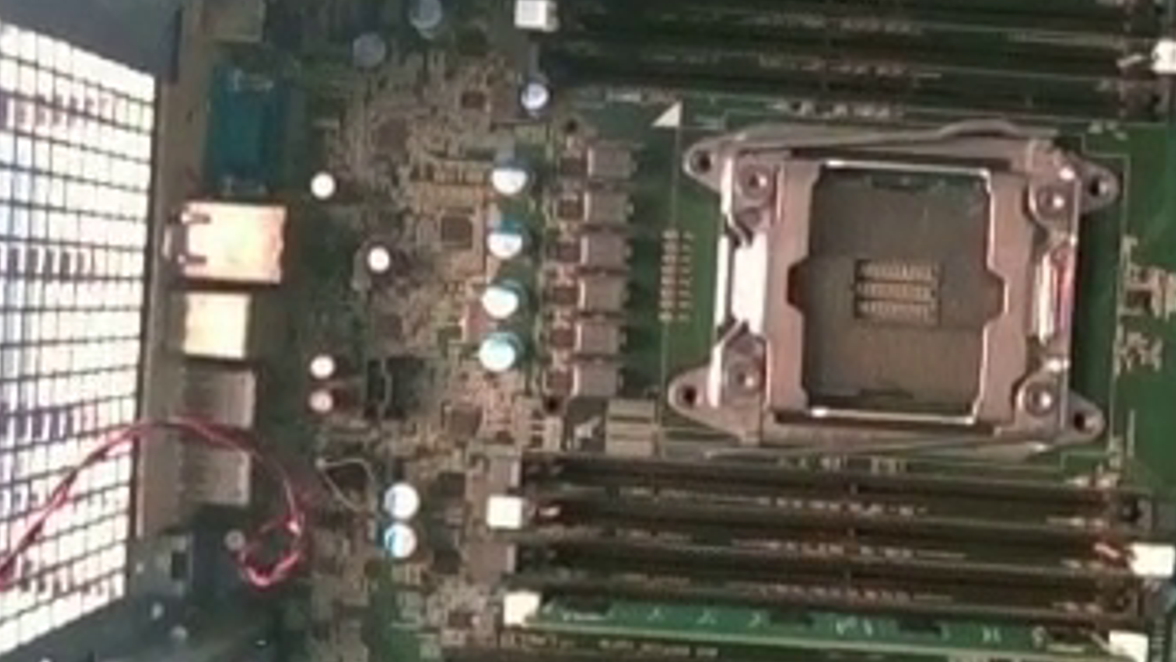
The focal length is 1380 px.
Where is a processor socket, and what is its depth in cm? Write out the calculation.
Location: (897, 264)
Opposite edges: (894, 131), (894, 436)
Size in the image = 436 - 131 = 305 px
Physical size: about 7.2 cm
Depth = focal length * physical size / size in the image = 1380 * 7.2 / 305 = 32.6 cm
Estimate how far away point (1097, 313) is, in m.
0.33
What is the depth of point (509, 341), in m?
0.33
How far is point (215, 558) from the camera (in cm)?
32.5
